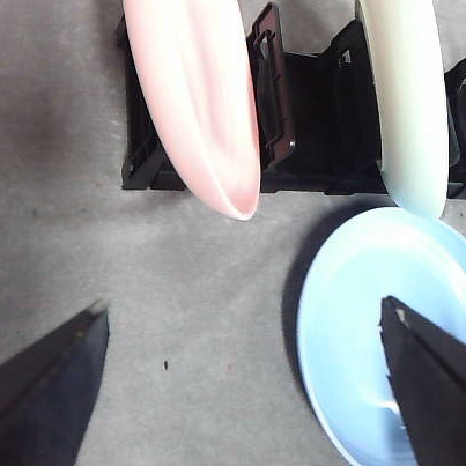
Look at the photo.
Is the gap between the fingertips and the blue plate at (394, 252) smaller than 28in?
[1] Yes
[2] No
[1]
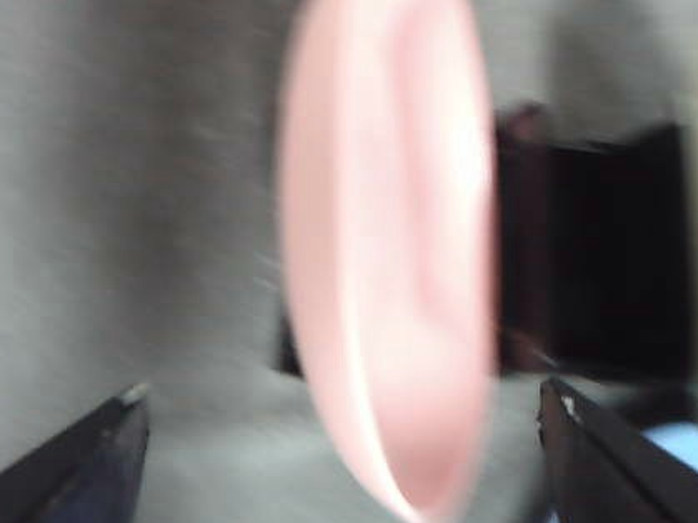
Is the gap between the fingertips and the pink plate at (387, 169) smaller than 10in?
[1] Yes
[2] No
[1]
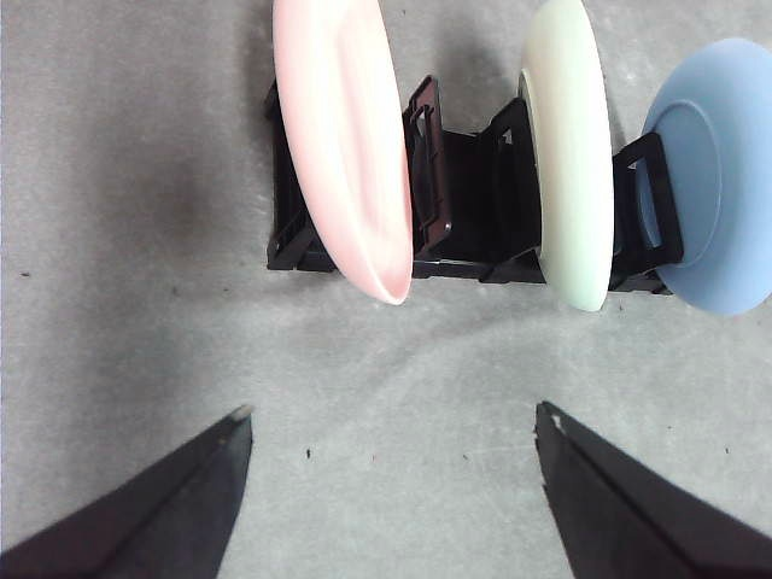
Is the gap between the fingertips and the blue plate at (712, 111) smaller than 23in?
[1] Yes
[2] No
[1]
